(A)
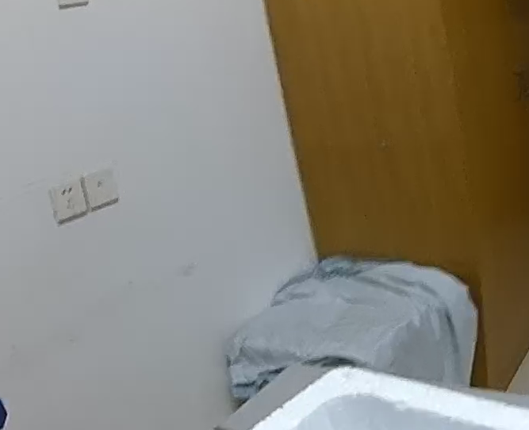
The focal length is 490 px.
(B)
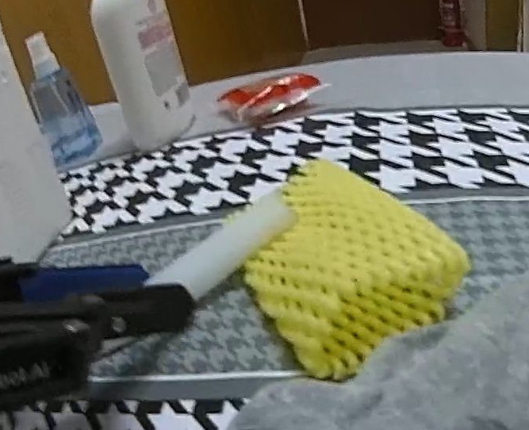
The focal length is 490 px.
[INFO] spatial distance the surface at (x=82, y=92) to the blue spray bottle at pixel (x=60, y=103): 1.22 m
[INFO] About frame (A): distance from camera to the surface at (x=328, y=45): 1.43 m
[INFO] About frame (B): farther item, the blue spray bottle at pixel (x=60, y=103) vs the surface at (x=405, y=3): the surface at (x=405, y=3)
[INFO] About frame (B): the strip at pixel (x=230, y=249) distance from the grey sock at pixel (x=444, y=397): 0.11 m
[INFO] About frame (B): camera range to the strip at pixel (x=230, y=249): 0.20 m
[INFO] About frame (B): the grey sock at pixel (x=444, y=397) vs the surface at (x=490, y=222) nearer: the grey sock at pixel (x=444, y=397)
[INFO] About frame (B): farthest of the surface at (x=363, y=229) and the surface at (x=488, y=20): the surface at (x=488, y=20)
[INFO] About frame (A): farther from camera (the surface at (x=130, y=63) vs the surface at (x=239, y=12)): the surface at (x=239, y=12)
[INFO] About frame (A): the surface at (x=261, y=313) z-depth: 1.48 m
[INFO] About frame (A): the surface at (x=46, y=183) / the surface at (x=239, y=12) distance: 0.80 m
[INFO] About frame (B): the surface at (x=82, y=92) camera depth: 1.51 m
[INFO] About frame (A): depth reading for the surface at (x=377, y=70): 1.35 m
